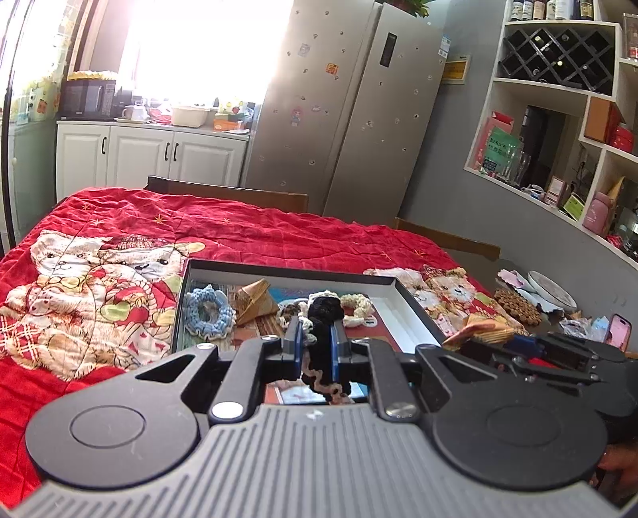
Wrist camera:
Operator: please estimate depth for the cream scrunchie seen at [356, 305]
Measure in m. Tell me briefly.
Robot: Roughly 0.403 m.
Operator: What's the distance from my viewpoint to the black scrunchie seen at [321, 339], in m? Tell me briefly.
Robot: Approximately 0.137 m.
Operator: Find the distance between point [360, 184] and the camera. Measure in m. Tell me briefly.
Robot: About 1.576 m from the camera.
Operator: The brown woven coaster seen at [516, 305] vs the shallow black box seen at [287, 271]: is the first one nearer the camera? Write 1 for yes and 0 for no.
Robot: 0
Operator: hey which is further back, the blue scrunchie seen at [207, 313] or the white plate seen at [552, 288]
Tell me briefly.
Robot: The white plate is further away.
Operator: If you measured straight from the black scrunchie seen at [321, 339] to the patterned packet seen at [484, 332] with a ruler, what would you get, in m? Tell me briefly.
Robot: 0.143 m
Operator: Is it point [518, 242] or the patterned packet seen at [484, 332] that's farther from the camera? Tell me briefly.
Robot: Probably point [518, 242].
